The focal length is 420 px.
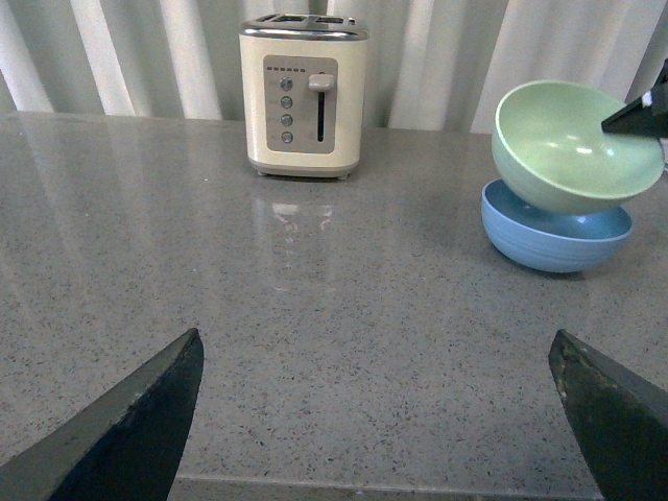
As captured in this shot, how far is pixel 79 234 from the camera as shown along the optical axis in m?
0.422

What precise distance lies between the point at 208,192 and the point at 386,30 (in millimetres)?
425

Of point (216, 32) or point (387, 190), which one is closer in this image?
point (387, 190)

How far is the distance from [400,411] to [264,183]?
1.238 ft

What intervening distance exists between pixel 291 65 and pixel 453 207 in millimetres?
249

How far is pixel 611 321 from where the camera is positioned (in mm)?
333

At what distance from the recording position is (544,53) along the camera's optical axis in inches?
27.85

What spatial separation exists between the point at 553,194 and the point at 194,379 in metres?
0.319

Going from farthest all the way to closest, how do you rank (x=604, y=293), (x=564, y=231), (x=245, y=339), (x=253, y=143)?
(x=253, y=143) → (x=564, y=231) → (x=604, y=293) → (x=245, y=339)

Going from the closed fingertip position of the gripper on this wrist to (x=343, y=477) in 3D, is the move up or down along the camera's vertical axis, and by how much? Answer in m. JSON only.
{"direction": "down", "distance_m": 0.094}

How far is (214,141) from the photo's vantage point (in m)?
0.697

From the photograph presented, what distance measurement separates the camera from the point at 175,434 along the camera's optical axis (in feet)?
0.283

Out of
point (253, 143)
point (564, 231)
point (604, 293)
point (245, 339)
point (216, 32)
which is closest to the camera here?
point (245, 339)

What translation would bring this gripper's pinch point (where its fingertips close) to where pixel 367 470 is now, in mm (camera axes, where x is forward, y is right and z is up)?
(118, 9, -92)

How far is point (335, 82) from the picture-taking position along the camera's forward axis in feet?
1.524

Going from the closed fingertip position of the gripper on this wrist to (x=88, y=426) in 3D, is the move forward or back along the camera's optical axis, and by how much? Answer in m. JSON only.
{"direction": "back", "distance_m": 0.035}

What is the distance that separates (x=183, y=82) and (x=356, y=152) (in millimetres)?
413

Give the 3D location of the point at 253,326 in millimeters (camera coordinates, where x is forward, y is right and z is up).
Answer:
(314, -61, -52)

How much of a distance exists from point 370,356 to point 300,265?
12.7cm

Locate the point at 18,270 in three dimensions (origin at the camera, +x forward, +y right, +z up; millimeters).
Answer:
(366, -280, -12)

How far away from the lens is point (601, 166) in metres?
0.385

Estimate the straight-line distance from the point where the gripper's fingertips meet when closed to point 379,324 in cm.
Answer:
22.3

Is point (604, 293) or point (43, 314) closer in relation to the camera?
point (43, 314)

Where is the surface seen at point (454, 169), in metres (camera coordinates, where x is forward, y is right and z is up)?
(0.622, 0.181, 0.130)

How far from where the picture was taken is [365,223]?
463mm

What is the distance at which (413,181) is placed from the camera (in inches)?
22.56

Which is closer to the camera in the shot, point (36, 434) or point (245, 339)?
point (36, 434)
